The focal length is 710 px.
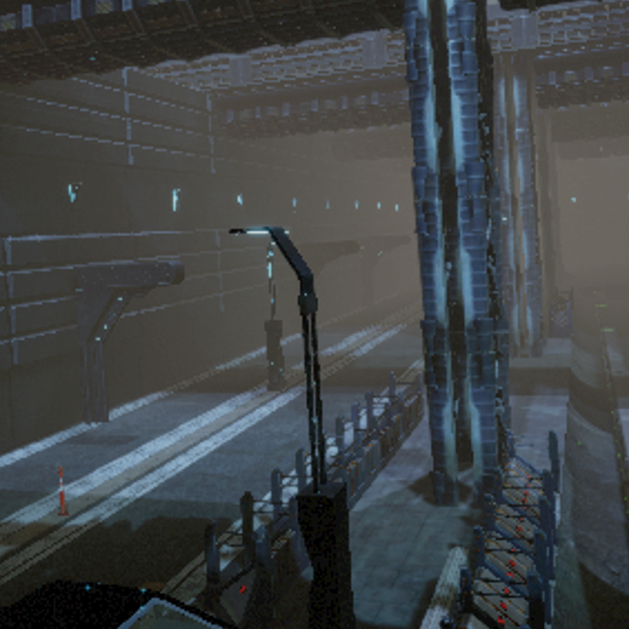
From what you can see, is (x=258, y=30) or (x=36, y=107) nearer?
(x=258, y=30)

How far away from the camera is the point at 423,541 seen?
42.5 ft

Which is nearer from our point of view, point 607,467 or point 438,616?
point 438,616

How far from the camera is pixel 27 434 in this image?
21.5 m

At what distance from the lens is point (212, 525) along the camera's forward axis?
11207mm

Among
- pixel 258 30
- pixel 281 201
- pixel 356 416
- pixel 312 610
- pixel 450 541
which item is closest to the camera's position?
pixel 312 610

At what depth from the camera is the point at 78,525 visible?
15.1m

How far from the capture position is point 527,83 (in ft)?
90.7

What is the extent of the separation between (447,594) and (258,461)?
930cm

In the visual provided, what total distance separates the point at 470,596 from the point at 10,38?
51.5 feet

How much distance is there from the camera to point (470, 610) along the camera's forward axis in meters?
9.13

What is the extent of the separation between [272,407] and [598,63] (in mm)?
17555

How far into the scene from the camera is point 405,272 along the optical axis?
210ft

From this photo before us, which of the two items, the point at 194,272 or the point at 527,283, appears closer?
the point at 527,283

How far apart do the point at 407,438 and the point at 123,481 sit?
7081 mm

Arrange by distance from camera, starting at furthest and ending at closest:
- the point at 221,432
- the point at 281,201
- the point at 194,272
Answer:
the point at 281,201 > the point at 194,272 > the point at 221,432

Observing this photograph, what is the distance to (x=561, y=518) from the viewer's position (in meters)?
13.6

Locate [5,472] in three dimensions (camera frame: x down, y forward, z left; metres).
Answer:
(3.83, 19.04, 7.68)

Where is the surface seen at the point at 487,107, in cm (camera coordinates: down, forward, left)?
(-471, 1542, -395)

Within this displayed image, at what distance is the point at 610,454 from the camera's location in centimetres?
1940

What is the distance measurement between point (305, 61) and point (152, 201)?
885 cm

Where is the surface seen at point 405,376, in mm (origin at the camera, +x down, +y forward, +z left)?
(2164, 26529, -3470)

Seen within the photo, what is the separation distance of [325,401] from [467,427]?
789 centimetres
